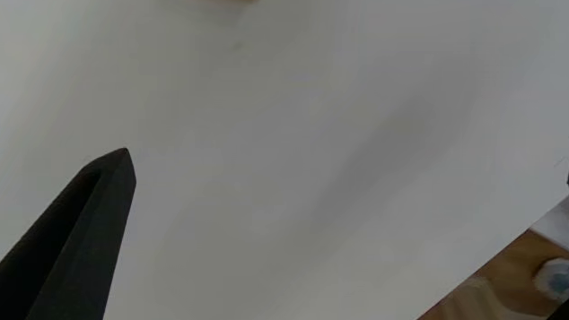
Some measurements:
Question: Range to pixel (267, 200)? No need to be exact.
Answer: Approx. 26 centimeters.

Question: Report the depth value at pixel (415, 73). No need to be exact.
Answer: Approx. 23 centimeters.

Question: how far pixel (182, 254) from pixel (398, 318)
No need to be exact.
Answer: Approx. 12 centimeters.

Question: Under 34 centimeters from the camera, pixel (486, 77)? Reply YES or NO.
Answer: YES.

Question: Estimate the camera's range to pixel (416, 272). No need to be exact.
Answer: Approx. 29 centimeters.

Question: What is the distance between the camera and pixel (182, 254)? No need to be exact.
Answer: Approx. 27 centimeters.

